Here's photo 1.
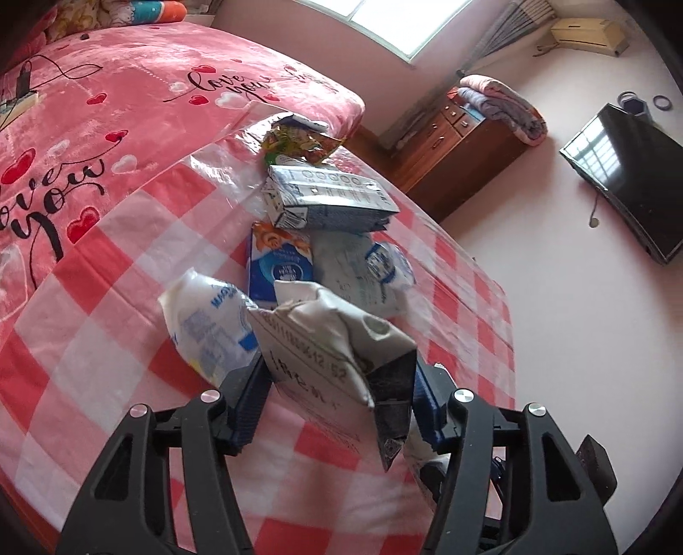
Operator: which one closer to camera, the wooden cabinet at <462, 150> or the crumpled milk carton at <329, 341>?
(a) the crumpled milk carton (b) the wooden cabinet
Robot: (a)
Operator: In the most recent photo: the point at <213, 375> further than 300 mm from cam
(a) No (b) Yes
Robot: (a)
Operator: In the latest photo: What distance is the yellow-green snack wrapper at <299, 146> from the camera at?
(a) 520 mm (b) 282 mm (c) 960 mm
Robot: (b)
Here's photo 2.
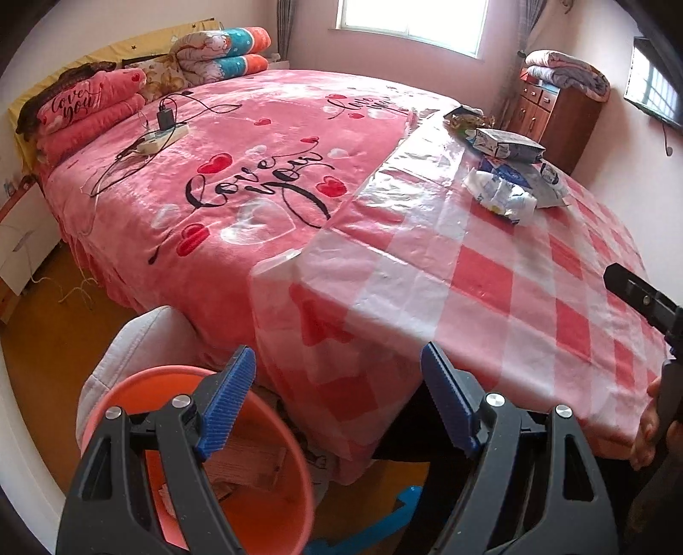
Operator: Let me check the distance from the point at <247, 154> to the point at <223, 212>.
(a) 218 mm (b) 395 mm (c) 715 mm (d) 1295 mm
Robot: (a)
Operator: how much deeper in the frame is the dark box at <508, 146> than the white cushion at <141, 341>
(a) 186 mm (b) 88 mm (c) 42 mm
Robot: (c)
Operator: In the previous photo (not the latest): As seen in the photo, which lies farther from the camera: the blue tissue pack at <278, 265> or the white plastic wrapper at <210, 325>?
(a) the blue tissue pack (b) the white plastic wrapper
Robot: (a)
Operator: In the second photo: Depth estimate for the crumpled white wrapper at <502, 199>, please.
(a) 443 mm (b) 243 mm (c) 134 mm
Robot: (b)
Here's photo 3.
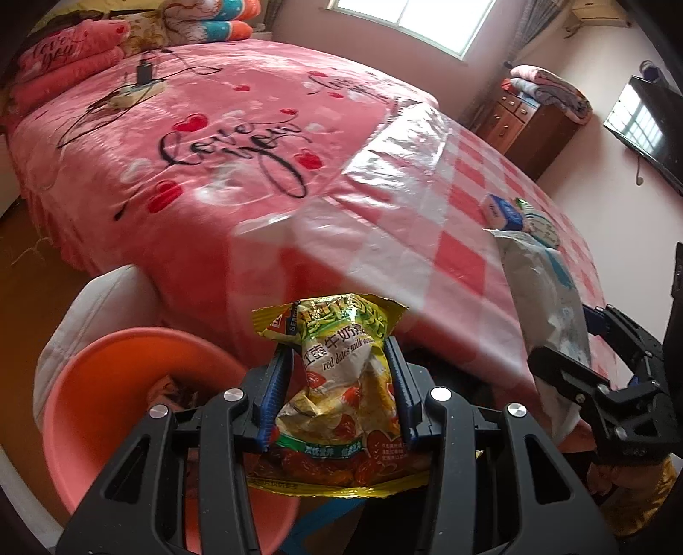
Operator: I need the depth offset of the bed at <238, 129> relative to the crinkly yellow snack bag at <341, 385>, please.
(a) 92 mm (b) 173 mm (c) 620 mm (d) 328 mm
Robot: (d)
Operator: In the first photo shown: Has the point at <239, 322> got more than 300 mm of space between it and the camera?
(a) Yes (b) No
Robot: (b)
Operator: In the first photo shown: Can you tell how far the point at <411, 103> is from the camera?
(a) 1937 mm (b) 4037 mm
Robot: (a)
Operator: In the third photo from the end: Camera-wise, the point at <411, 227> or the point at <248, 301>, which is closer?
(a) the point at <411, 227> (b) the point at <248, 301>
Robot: (b)
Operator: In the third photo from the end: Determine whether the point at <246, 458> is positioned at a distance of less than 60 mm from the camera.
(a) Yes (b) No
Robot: (b)
